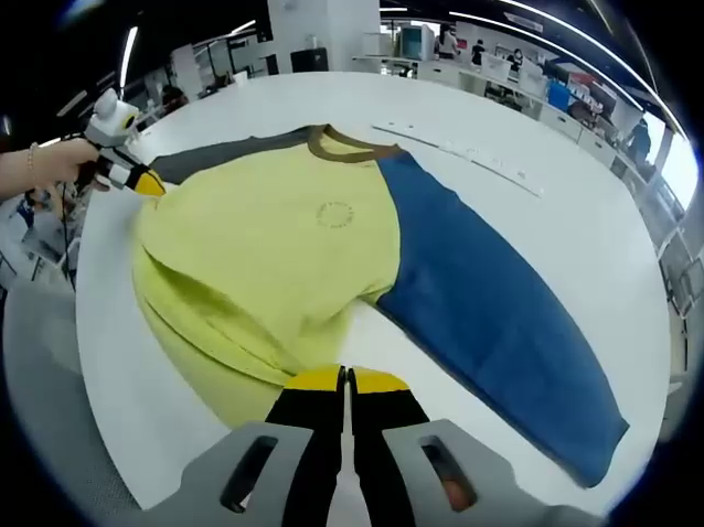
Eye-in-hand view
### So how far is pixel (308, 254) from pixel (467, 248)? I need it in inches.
Around 5.2 in, point to point.

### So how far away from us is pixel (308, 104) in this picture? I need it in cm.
The camera is 46.0 cm from pixel (308, 104).

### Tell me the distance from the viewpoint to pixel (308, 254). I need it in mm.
The depth is 181 mm.

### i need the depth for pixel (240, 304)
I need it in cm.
The depth is 14.9 cm.

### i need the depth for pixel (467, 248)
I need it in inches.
I'd estimate 7.2 in.

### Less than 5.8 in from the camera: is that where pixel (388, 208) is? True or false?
false

